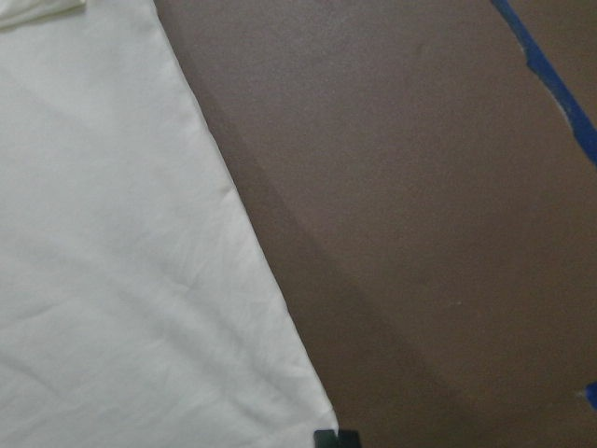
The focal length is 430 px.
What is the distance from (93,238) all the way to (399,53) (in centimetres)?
18.2

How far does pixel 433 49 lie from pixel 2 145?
23.6 cm

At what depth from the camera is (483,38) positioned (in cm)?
21.7

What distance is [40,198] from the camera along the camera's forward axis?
0.743ft

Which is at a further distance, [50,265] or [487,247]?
[50,265]

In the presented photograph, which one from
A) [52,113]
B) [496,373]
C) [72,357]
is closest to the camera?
[496,373]

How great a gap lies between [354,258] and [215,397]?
0.293 feet

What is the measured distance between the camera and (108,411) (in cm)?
20.1

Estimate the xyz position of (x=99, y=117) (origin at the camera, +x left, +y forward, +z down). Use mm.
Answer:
(108, 232, -57)

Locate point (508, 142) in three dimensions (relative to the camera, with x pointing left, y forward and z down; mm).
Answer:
(-99, 205, -38)

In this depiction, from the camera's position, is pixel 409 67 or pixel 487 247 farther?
pixel 409 67

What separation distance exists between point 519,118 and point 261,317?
155 millimetres

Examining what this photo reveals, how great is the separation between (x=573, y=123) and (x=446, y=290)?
0.328ft

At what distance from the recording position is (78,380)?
0.205 meters

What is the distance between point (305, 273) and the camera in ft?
0.672

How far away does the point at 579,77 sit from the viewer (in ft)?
0.678

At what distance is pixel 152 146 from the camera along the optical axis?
0.735ft

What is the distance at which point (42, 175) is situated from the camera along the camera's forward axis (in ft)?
0.751

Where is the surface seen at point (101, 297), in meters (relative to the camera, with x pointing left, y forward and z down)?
(0.097, 0.212, 0.037)

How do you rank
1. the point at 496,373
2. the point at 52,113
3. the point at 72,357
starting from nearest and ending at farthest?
the point at 496,373, the point at 72,357, the point at 52,113

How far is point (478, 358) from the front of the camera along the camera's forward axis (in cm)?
18.8

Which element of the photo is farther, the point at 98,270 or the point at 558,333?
the point at 98,270

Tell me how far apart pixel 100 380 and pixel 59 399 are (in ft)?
0.073
